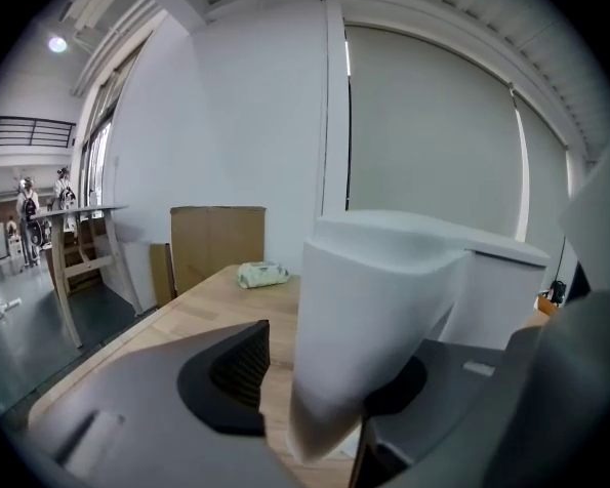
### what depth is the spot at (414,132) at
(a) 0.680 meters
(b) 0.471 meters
(a) 0.680 meters

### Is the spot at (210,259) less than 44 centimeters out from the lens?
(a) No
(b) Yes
(a) No

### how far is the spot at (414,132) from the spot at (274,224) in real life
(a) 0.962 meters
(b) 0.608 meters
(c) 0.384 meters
(a) 0.962 meters

